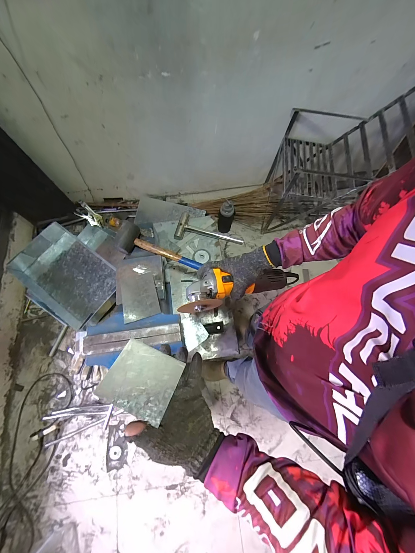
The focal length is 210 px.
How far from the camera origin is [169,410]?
329 millimetres

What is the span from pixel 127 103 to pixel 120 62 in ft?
0.605

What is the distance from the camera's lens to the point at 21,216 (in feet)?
4.645

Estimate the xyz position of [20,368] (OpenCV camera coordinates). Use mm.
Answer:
(-1104, 541, 1233)

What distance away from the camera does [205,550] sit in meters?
1.018

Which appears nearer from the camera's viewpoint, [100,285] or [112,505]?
[100,285]

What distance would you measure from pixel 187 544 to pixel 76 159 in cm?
210.0

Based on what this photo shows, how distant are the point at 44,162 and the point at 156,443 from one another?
159.7cm

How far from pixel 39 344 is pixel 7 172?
0.981 meters

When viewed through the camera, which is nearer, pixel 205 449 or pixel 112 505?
pixel 205 449

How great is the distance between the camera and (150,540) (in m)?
1.017

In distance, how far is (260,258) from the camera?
1.515 ft

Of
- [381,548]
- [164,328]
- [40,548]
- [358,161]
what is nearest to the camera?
[381,548]

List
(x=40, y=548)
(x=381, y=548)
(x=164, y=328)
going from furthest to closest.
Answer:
(x=40, y=548) > (x=164, y=328) > (x=381, y=548)

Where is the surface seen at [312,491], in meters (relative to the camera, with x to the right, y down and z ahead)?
(0.135, 0.276, 0.268)

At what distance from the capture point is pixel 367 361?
21.7 centimetres

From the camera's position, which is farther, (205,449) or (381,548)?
(205,449)

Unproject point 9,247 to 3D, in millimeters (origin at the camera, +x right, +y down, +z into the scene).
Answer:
(-1252, -185, 1319)

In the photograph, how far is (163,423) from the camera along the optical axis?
0.316 m

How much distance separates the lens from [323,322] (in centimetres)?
29.1

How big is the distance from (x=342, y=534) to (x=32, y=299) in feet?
3.194

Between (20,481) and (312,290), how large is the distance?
1717 mm

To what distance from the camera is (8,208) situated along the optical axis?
1.324m
